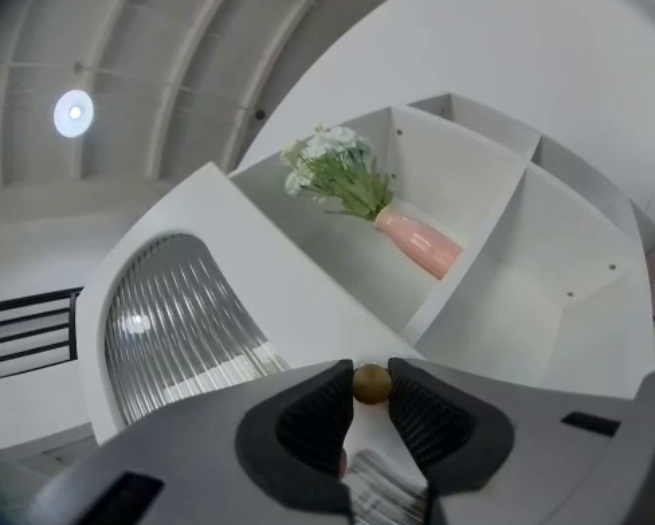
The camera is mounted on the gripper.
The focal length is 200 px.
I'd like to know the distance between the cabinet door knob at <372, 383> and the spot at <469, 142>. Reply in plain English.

42.8 cm

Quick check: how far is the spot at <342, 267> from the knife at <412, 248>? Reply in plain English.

I can't find the knife in this picture.

